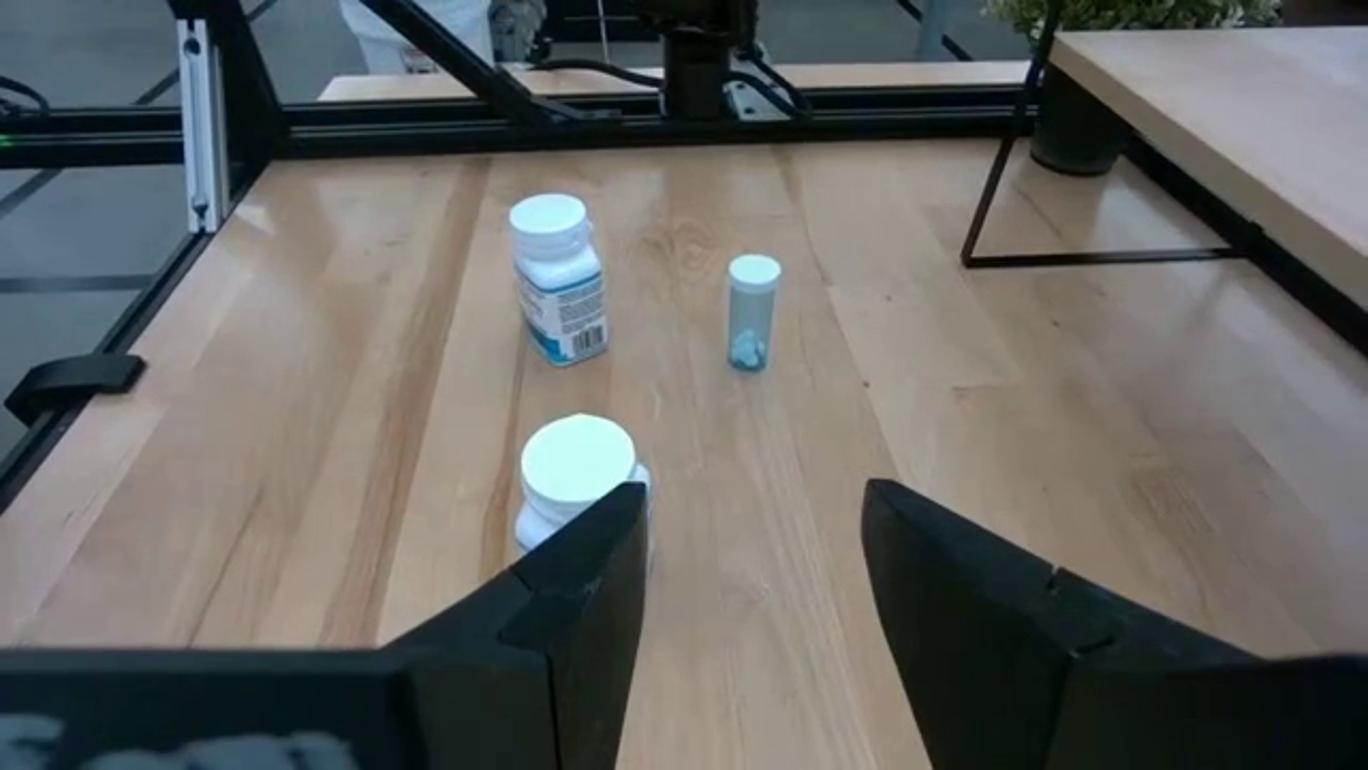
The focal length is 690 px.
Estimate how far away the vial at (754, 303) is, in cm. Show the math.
Real size ≈ 6.5 cm
Opposite edges: (754, 255), (754, 371)
Apparent size = 371 − 255 = 116 px
Depth = focal length × real size / apparent size = 690 × 6.5 / 116 = 38.7 cm
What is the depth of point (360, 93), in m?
0.652
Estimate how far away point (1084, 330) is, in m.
0.419
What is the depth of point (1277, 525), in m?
0.318
